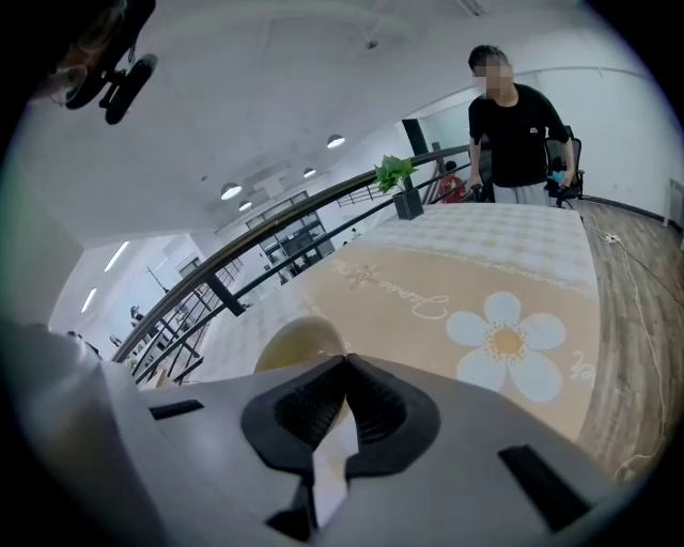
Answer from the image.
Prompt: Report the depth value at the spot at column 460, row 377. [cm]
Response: 15.4

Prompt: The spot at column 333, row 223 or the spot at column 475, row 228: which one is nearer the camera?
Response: spot at column 475, row 228

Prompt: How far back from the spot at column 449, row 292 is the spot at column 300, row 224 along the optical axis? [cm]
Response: 679.9

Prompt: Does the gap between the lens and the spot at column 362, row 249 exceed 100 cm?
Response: no

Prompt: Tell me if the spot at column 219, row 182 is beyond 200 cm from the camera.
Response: yes

